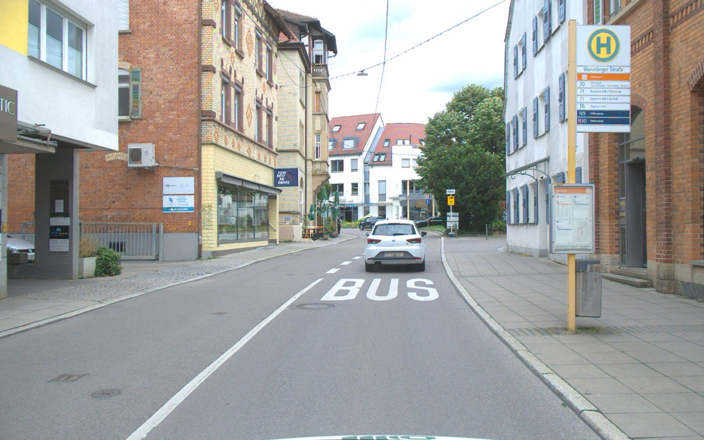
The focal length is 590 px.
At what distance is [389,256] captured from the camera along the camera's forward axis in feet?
53.0

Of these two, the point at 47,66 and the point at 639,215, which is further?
the point at 639,215

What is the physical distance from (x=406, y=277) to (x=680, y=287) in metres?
6.48

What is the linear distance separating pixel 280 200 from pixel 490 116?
2383 centimetres

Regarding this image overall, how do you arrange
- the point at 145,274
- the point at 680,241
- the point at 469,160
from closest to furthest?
the point at 680,241, the point at 145,274, the point at 469,160

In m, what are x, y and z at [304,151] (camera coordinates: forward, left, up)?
(41.45, 3.75, 4.30)

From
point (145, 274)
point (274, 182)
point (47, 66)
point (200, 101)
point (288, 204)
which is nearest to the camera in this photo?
point (47, 66)

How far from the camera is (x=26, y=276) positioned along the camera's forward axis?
48.5 feet

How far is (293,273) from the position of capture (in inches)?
663

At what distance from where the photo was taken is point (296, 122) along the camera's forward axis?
38043 mm

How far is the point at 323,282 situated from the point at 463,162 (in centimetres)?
2774

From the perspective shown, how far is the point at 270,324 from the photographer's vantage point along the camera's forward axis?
28.5 ft

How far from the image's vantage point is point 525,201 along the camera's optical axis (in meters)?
21.3

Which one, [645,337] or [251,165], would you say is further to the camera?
[251,165]

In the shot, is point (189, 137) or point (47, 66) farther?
point (189, 137)

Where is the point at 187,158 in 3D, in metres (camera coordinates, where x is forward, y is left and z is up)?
(22.08, 6.34, 2.07)

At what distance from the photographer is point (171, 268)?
18878 millimetres

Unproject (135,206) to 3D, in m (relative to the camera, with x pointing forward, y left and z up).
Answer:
(22.24, 8.34, 0.36)

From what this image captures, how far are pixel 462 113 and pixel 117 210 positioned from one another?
42.8m

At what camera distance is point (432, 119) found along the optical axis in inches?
2296

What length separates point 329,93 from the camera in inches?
1828

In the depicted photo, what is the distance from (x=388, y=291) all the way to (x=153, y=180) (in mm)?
13016

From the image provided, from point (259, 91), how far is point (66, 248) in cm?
1542
